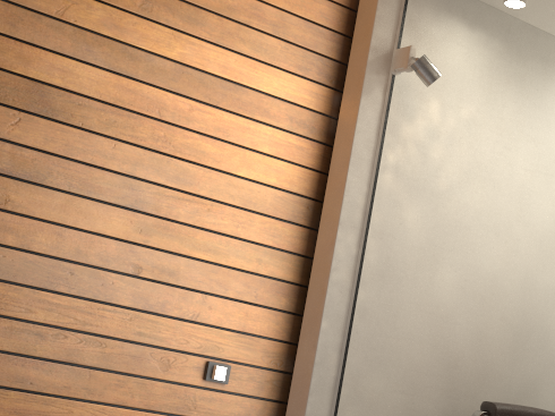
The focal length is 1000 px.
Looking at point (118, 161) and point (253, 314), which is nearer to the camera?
point (118, 161)

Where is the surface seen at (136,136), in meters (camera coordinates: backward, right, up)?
(-4.17, -0.59, 0.30)

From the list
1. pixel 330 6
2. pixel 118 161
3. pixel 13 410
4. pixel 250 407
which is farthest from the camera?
pixel 330 6

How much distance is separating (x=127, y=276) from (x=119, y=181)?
393 millimetres

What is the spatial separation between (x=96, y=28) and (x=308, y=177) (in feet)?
3.95

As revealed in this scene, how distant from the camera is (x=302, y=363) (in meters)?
4.48

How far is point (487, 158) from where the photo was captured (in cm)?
504

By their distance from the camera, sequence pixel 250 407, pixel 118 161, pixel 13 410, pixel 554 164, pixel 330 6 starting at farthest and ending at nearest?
pixel 554 164 > pixel 330 6 > pixel 250 407 > pixel 118 161 > pixel 13 410

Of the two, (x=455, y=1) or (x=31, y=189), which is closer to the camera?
(x=31, y=189)

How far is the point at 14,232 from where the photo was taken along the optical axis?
3.86 m

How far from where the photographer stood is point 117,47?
13.6ft

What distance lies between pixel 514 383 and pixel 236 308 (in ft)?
5.19

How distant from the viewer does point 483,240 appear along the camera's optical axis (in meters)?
5.00

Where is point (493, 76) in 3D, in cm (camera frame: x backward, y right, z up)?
(-508, 106, 65)

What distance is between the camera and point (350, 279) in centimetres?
454

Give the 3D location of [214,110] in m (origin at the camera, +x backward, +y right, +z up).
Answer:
(-4.39, -0.28, 0.43)

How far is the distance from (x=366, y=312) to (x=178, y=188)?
1.04m

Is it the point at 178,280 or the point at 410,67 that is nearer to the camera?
the point at 178,280

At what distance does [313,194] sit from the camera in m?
4.66

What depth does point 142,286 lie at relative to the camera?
13.6 feet

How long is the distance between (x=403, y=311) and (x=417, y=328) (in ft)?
0.38

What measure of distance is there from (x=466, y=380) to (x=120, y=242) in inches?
73.9

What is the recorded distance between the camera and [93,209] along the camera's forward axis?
4048 millimetres
